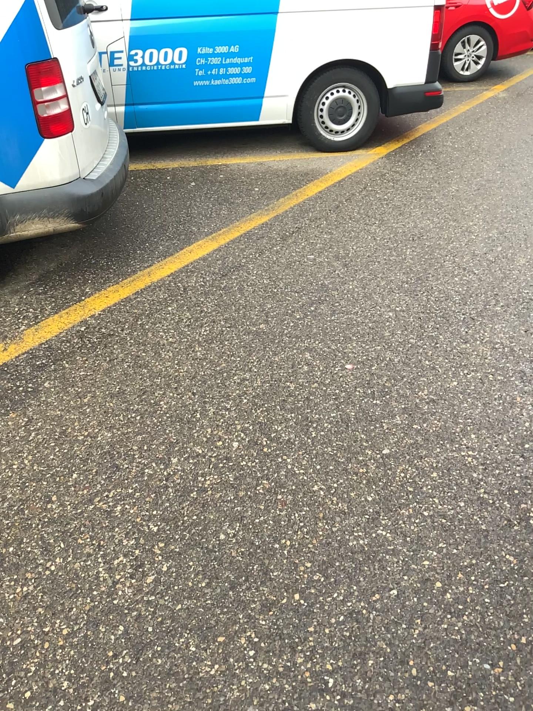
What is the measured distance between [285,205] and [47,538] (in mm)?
2842

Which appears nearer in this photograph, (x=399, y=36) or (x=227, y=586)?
(x=227, y=586)

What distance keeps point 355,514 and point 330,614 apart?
0.35 m

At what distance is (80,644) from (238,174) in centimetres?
372

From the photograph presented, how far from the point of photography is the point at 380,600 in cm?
157

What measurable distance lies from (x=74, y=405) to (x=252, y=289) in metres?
1.15

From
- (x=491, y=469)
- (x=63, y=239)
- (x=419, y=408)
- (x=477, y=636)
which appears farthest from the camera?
(x=63, y=239)

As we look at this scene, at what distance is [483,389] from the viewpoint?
231 cm

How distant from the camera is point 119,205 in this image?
4.02 metres

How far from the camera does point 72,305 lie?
2.94m

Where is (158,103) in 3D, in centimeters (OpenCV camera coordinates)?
(-82, -188, 454)

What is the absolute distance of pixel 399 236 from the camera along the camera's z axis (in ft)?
11.7

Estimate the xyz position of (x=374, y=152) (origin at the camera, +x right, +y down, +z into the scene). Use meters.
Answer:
(0.92, -1.64, 4.96)

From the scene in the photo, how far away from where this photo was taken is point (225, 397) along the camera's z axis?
2.31 m

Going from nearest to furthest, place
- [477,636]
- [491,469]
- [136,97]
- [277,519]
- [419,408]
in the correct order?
1. [477,636]
2. [277,519]
3. [491,469]
4. [419,408]
5. [136,97]

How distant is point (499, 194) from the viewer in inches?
162

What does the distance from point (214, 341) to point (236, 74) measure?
9.09 ft

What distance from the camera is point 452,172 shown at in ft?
14.9

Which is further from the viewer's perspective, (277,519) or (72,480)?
(72,480)

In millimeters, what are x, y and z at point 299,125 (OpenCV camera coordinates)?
(286, -1844, 4887)

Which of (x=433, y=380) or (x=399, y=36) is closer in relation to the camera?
(x=433, y=380)

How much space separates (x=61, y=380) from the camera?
7.95 ft

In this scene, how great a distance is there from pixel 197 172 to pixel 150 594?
3651mm
